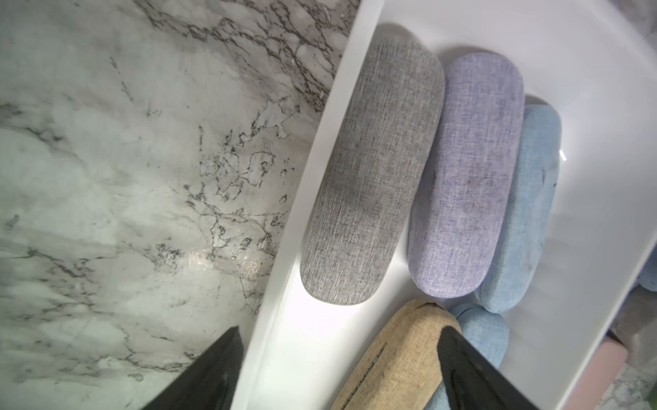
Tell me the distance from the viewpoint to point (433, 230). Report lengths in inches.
Somewhere near 6 in.
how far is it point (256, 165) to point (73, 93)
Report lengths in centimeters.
Looks like 10 cm.
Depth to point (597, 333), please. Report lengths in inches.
About 7 in from the camera.
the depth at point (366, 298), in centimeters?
16 cm, roughly.
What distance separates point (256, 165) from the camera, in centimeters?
Looks like 15 cm.
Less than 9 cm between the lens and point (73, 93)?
No
